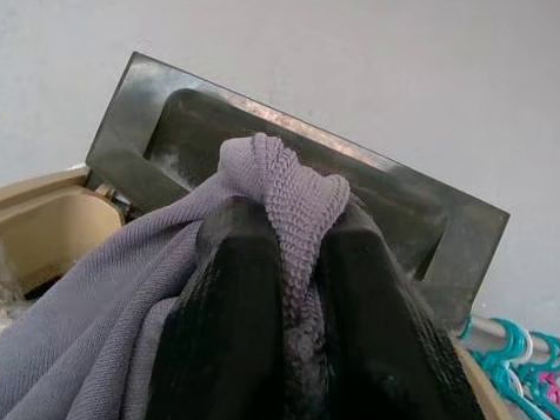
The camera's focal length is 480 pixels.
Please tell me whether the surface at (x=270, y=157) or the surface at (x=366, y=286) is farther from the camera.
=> the surface at (x=270, y=157)
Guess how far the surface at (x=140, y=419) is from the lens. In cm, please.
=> 7.5 cm
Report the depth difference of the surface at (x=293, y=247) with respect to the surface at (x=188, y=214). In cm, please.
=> -2.6 cm
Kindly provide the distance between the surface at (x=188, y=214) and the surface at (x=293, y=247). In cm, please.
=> 3.4 cm
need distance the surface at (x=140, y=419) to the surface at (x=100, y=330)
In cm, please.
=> 1.9 cm
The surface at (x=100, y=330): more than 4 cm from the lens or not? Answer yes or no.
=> yes
